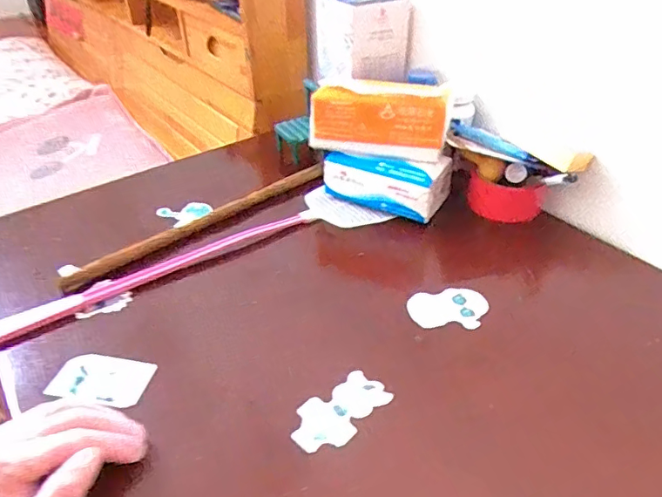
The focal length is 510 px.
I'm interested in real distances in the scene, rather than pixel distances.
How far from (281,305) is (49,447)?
23.4 centimetres

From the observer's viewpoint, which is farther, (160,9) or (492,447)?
(160,9)

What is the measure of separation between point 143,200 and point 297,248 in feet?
0.820

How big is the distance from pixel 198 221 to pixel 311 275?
0.538 feet

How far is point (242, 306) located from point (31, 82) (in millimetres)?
1417

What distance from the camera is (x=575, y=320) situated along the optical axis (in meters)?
0.485

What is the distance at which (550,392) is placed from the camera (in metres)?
0.430

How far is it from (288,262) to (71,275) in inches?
9.03

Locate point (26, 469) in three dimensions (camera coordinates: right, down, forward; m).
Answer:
(-0.201, 0.146, 0.333)

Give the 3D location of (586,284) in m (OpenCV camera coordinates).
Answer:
(0.267, 0.038, 0.528)

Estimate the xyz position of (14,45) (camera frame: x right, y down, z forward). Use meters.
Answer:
(-1.124, -0.719, 1.794)

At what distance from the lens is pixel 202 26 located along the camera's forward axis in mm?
1093

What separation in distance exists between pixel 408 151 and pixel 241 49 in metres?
0.472

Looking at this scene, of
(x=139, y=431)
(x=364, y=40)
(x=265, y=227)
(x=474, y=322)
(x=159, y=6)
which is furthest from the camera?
(x=159, y=6)

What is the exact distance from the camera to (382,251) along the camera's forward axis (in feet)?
2.121

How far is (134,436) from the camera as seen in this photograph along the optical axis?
0.380 metres

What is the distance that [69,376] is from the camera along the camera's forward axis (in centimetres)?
44.3

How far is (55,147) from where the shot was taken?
125.3cm

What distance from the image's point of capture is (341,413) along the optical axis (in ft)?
1.355

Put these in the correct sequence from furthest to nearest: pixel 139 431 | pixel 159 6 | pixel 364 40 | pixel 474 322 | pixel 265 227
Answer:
pixel 159 6 > pixel 364 40 > pixel 265 227 > pixel 474 322 > pixel 139 431

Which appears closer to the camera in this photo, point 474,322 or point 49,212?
point 474,322

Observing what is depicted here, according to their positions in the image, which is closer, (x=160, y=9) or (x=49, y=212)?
(x=49, y=212)

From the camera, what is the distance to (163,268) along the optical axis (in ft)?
1.828
